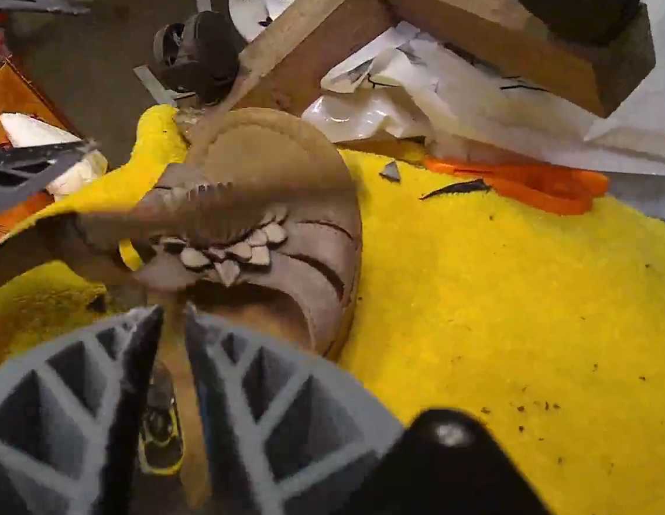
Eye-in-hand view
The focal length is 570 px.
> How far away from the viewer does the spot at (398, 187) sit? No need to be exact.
312 mm
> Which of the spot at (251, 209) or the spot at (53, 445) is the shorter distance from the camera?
The spot at (53, 445)
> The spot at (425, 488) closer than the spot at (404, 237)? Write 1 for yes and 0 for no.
1
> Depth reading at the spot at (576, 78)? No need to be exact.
252 mm
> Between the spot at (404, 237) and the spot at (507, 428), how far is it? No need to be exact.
102 mm
